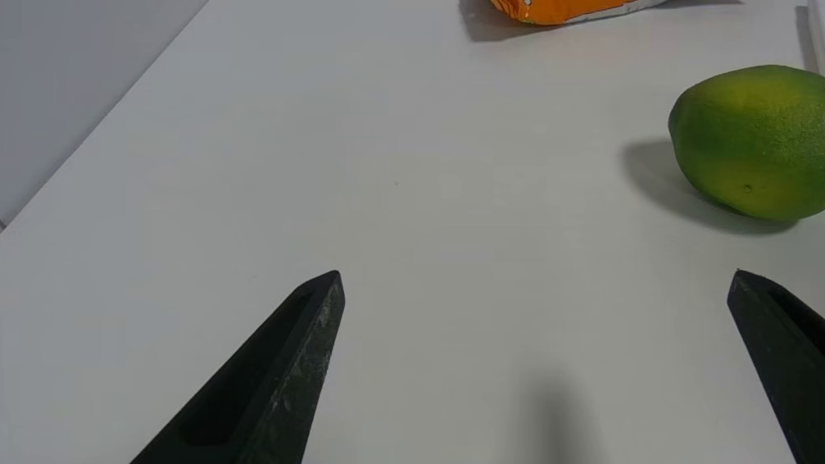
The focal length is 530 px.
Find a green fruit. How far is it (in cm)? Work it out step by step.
Position in the image: (772, 139)
Edges: (753, 66), (793, 221)
Size in the image = sqrt((793 - 753)**2 + (221 - 66)**2) = 160 px
True size ~ 8.1 cm
Depth = focal length * true size / size in the image = 530 * 8.1 / 160 = 26.8 cm
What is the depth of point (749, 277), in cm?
14.0
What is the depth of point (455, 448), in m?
0.22
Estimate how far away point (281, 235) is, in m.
0.30
